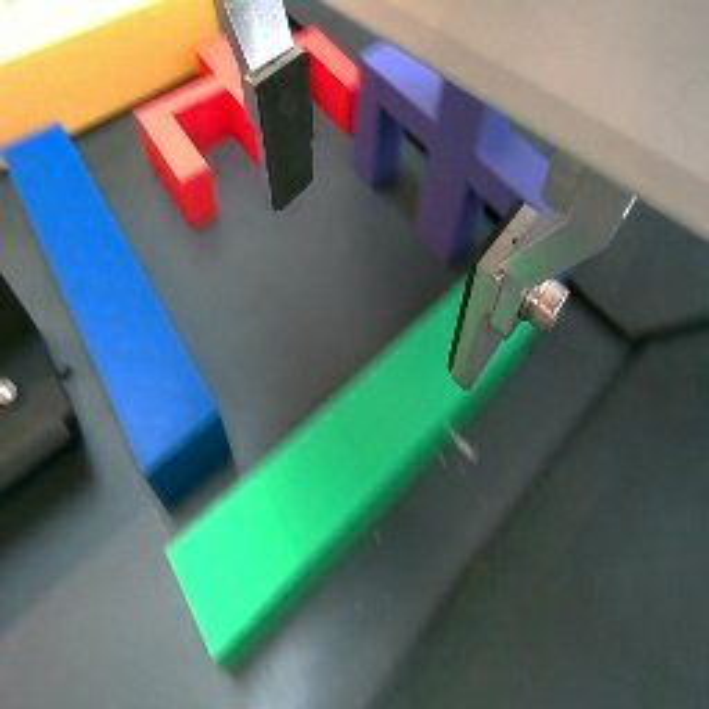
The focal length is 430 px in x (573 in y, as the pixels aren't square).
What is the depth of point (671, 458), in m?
0.195
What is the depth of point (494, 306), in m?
0.117
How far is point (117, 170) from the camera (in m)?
0.312
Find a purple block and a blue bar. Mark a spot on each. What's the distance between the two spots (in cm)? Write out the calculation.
Purple block: at (444, 137), depth ≈ 24.7 cm
Blue bar: at (117, 300), depth ≈ 21.8 cm
Offset across the image ≈ 18.7 cm
Depth offset = 24.7 − 21.8 = 2.9 cm
Distance = √(offset across the image² + depth offset²) = √(18.7² + 2.9²) = 18.9 cm
